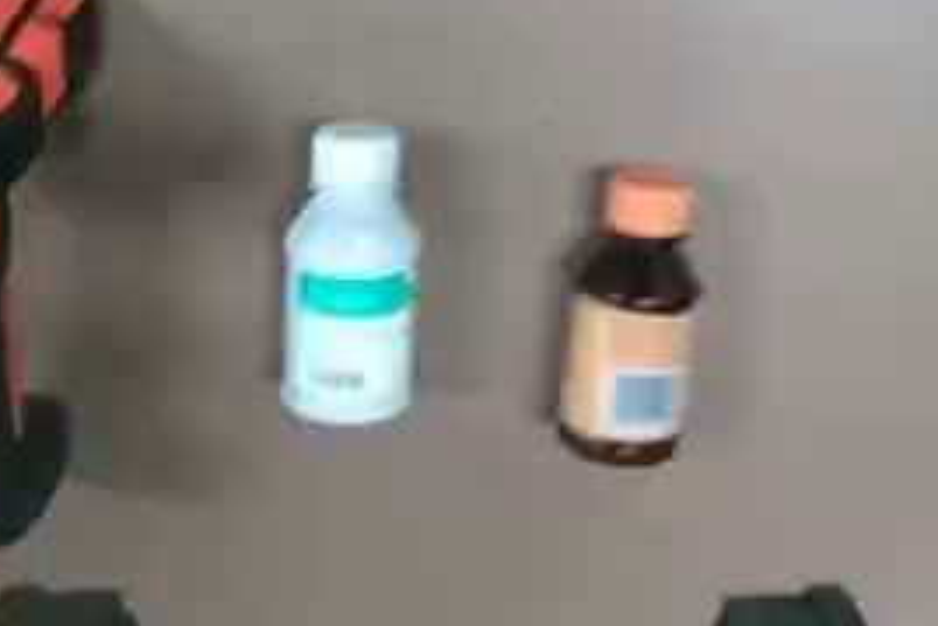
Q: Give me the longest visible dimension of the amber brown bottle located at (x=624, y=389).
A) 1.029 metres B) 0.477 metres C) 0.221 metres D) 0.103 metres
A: D
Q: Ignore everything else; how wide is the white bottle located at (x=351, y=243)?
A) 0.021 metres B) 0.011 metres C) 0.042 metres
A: C
